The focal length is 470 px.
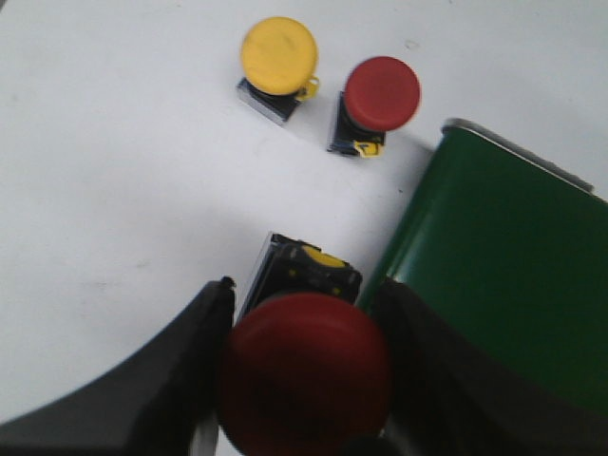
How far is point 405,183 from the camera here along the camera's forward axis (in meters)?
0.306

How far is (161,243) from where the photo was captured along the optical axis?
0.943ft

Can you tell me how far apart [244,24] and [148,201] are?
0.128 metres

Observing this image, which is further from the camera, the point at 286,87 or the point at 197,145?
the point at 197,145

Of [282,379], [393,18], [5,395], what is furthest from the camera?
[393,18]

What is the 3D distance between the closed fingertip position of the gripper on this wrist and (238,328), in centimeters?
2.4

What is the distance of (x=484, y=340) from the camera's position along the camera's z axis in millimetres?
233

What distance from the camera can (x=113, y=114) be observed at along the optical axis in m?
0.289

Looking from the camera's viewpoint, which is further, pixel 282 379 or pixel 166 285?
pixel 166 285

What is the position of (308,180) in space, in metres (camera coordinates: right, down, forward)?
(0.002, -0.018, 0.299)

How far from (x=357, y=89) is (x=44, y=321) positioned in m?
0.223

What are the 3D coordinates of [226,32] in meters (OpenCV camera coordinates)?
(-0.050, -0.112, 0.299)

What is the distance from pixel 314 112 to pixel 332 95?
0.053 feet

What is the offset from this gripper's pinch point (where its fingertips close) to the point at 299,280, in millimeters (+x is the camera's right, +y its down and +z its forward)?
(-1, -13, 13)

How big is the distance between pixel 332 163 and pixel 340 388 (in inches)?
8.59

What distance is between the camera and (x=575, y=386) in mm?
237

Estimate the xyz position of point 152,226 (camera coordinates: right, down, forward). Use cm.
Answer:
(-9.3, 1.1, 28.7)

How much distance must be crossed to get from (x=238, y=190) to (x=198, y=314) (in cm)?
20.5

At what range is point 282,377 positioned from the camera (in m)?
0.093

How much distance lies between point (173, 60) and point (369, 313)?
195mm

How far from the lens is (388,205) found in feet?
0.996

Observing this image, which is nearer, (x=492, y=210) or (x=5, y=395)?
(x=492, y=210)

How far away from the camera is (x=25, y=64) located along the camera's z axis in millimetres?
285

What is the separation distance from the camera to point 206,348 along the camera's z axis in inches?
3.30

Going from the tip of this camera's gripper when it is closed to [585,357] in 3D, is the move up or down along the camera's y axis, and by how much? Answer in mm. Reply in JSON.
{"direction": "down", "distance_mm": 42}

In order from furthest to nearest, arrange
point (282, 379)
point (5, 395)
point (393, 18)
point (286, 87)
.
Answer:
point (393, 18)
point (5, 395)
point (286, 87)
point (282, 379)

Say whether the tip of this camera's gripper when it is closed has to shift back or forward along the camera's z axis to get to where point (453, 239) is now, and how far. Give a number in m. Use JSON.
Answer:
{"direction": "forward", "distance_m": 0.118}
